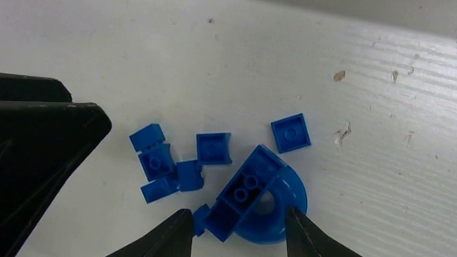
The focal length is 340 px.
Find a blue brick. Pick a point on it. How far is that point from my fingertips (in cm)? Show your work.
Where the fingertips would meet: at (238, 215), depth ≈ 14.9 cm
Blue brick: at (157, 161), depth ≈ 17.7 cm
Ahead = object depth − fingertip depth = 17.7 − 14.9 = 2.8 cm
Right of the fingertips ≈ -4.4 cm
Down from the fingertips ≈ -2.5 cm
Distance = √(ahead² + right² + down²) = √(2.8² + (-4.4)² + (-2.5)²) = 5.8 cm
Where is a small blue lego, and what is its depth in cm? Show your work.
Location: (189, 169)
Edges: (188, 160), (192, 190)
Apparent size = √((192 − 188)² + (190 − 160)²) = 30 px
Real size ≈ 1.5 cm
Distance = focal length × real size ÷ apparent size = 340 × 1.5 ÷ 30 = 17.0 cm
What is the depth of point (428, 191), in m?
0.154
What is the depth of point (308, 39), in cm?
15.9
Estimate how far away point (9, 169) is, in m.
0.108
